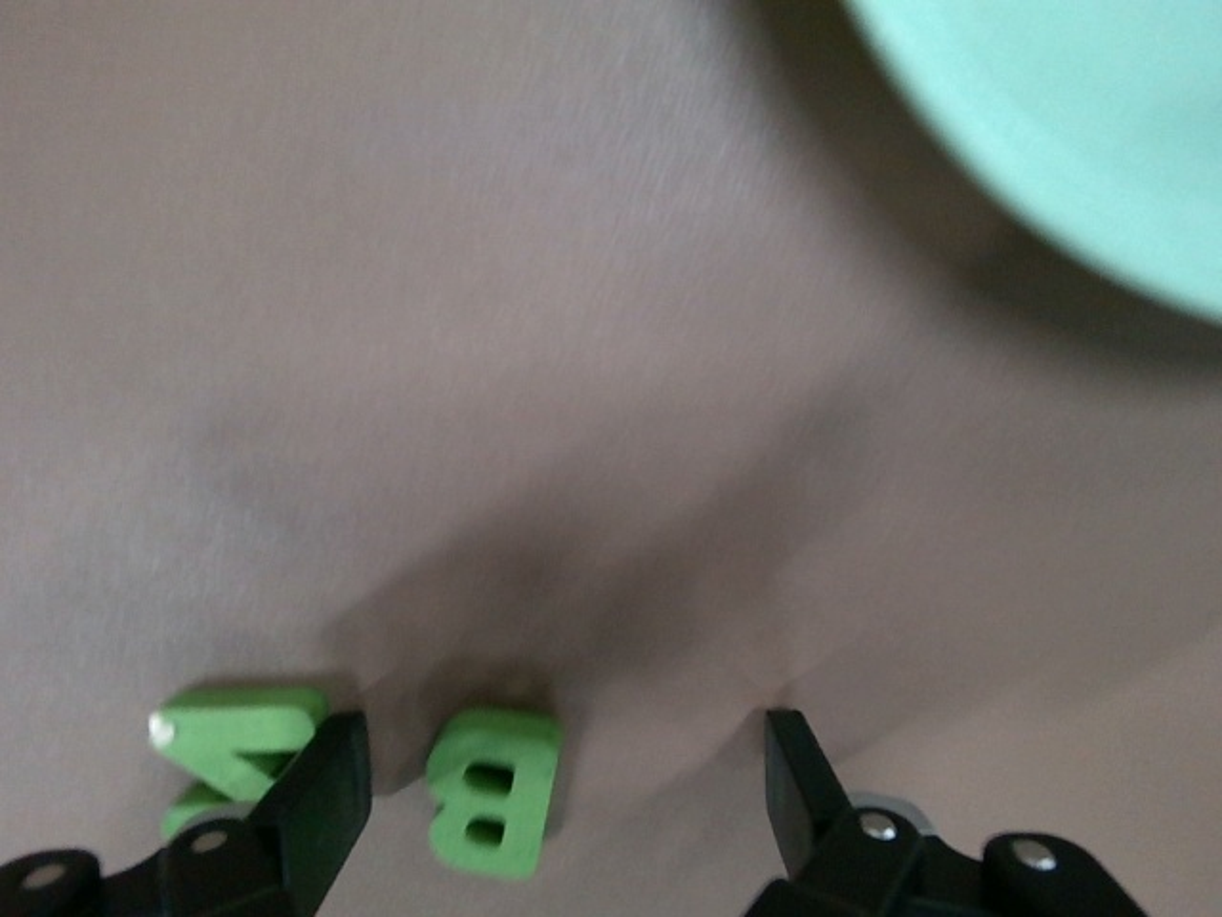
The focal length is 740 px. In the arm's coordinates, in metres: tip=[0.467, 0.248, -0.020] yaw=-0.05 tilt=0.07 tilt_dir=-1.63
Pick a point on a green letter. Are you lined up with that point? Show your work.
Green letter: at (489, 772)
Spot straight below the gripper: (566, 730)
Error right in the image: about -0.014 m
Error up in the image: about 0.000 m
Image right, in the arm's axes = (cos(yaw), sin(yaw)) = (cos(-0.05), sin(-0.05)) = (0.999, -0.050)
Image up, in the arm's axes = (-sin(yaw), cos(yaw)) = (0.050, 0.999)
Move = error right * image right + error up * image up = -0.014 * (0.999, -0.050) + 0.000 * (0.050, 0.999) = (-0.014, 0.001) m
Target = tip + move = (0.467, 0.248) + (-0.014, 0.001) = (0.453, 0.249) m
Length of the move = sqrt((-0.014)^2 + 0.001^2) = 0.014 m
Lined up (within 0.02 m)? 0.014 < 0.02, so yes
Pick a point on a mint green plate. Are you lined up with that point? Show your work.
Mint green plate: at (1079, 106)
Spot straight below the gripper: (566, 730)
Error right in the image: about 0.087 m
Error up in the image: about 0.123 m
Image right, in the arm's axes = (cos(yaw), sin(yaw)) = (cos(-0.05), sin(-0.05)) = (0.999, -0.050)
Image up, in the arm's axes = (-sin(yaw), cos(yaw)) = (0.050, 0.999)
Move = error right * image right + error up * image up = 0.087 * (0.999, -0.050) + 0.123 * (0.050, 0.999) = (0.093, 0.119) m
Target = tip + move = (0.467, 0.248) + (0.093, 0.119) = (0.560, 0.367) m
Length of the move = sqrt(0.093^2 + 0.119^2) = 0.151 m
Lined up (within 0.02 m)? 0.151 >= 0.02, so no
